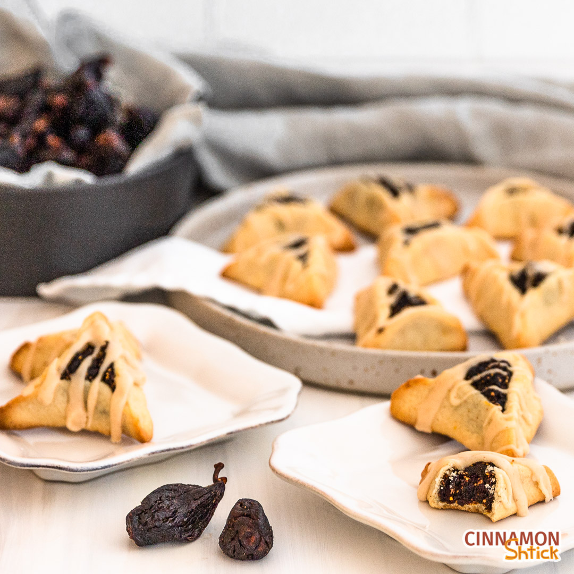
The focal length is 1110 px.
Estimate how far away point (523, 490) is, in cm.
41.4
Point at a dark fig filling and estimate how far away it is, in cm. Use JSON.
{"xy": [469, 486], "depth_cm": 41.9}
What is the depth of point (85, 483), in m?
0.464
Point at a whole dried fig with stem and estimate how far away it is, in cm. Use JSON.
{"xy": [175, 512], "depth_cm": 42.5}
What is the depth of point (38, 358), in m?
0.508
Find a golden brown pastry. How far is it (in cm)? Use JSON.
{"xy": [475, 403], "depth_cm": 46.1}
